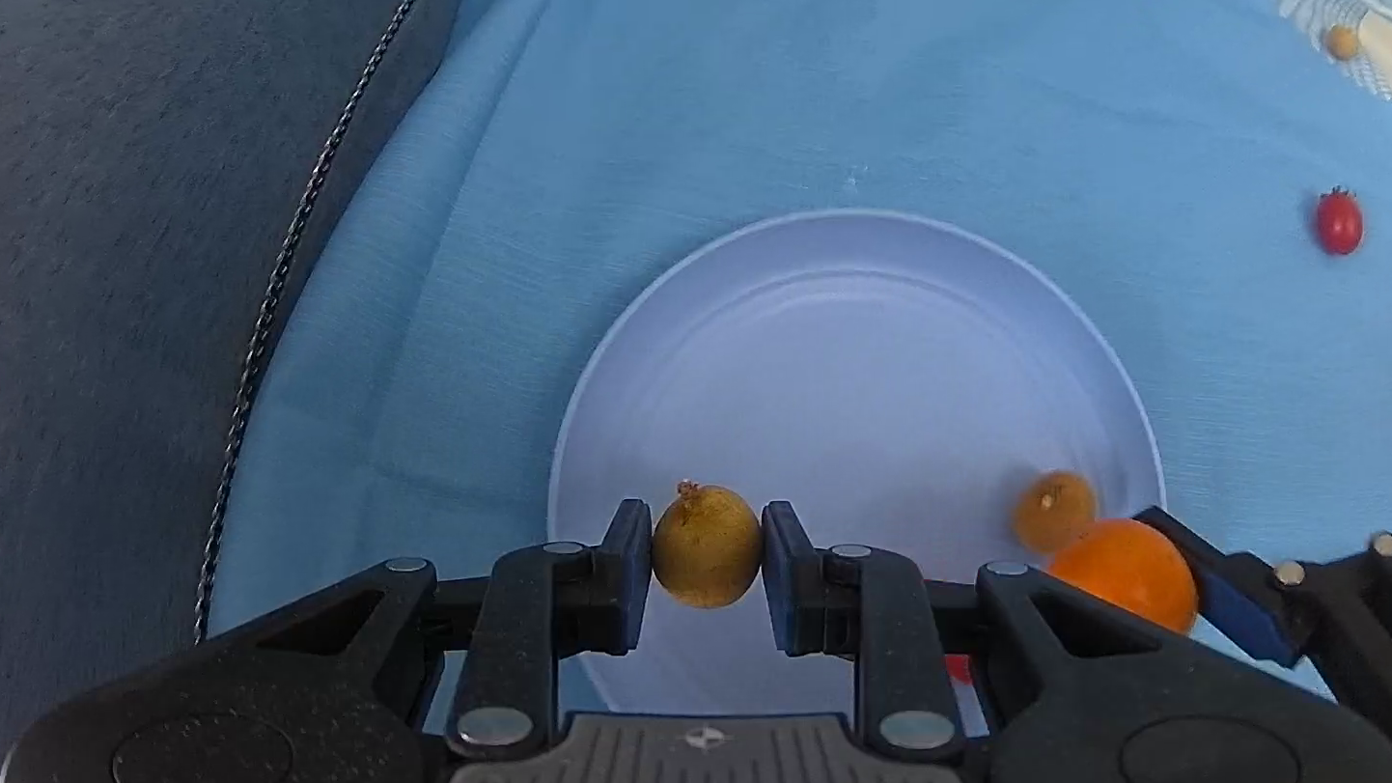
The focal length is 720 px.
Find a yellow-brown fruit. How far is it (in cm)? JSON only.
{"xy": [707, 550], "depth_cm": 12.5}
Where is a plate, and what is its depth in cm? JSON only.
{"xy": [877, 372], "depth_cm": 22.2}
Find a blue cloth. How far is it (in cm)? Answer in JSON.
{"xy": [684, 53], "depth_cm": 27.3}
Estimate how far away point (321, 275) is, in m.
0.202
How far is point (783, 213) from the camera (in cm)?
24.9
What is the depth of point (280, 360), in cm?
18.7
